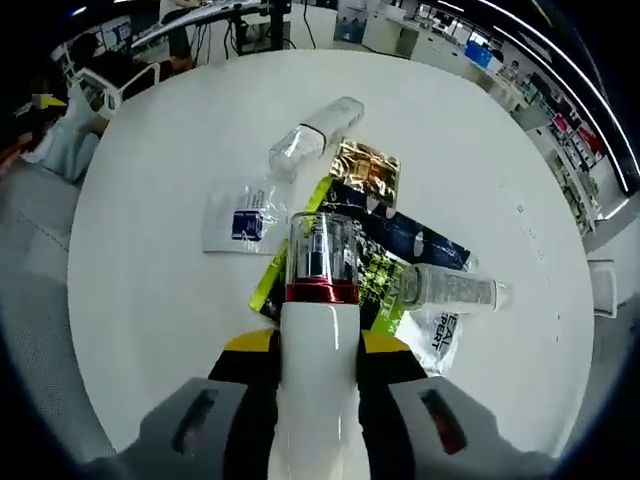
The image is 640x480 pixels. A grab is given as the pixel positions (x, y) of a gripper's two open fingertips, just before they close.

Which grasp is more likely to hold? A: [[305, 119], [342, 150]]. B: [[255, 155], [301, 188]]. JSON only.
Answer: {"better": "A", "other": "slips"}

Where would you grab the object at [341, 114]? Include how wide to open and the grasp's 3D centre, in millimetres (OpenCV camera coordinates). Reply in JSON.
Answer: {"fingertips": [[306, 113], [363, 142]], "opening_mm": 70, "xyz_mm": [16, -116, 193]}

